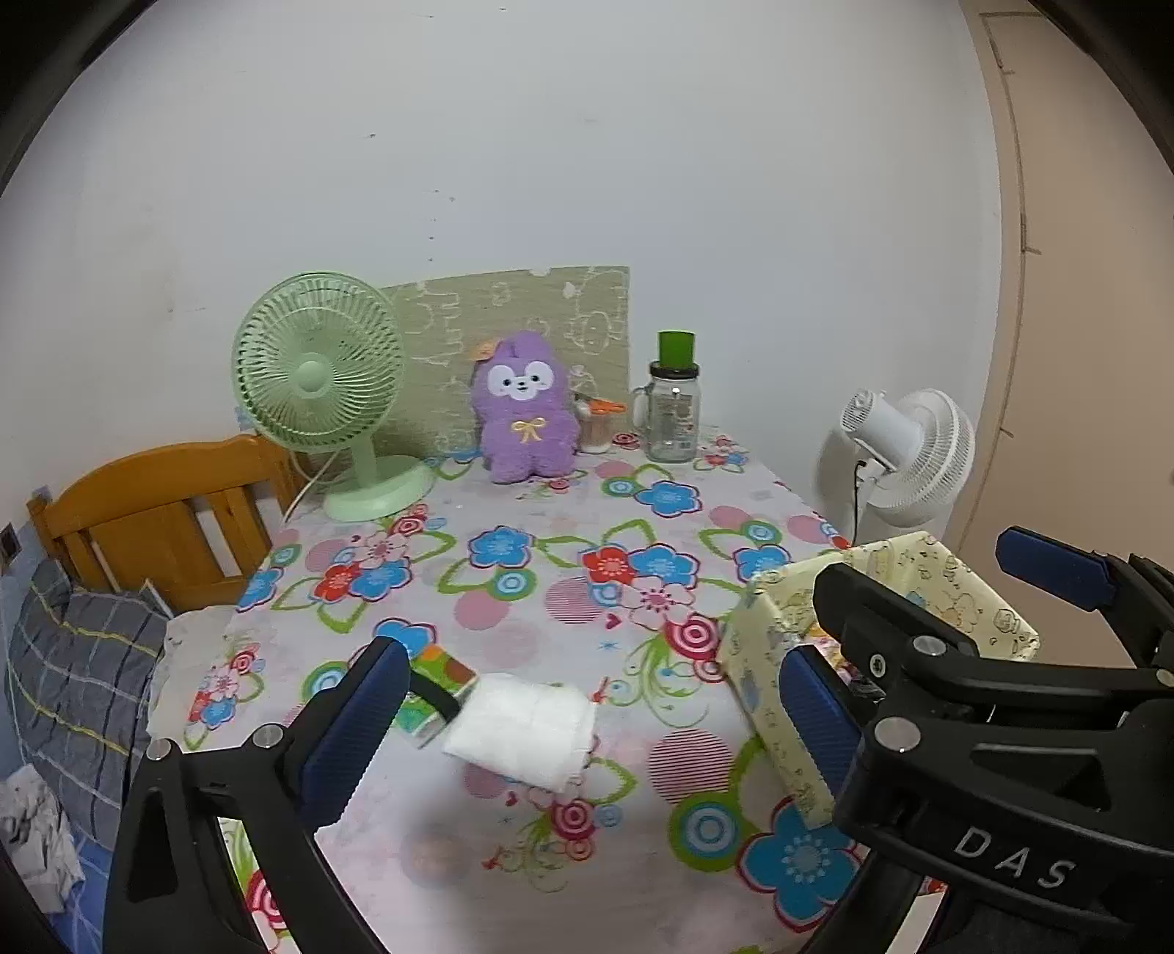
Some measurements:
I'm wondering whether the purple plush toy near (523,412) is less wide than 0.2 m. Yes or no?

Yes.

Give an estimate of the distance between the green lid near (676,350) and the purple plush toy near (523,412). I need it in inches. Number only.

8.9

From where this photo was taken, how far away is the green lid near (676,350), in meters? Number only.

0.583

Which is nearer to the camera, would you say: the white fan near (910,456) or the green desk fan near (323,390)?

green desk fan

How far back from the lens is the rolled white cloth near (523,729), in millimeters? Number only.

270

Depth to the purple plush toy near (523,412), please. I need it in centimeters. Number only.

59.3

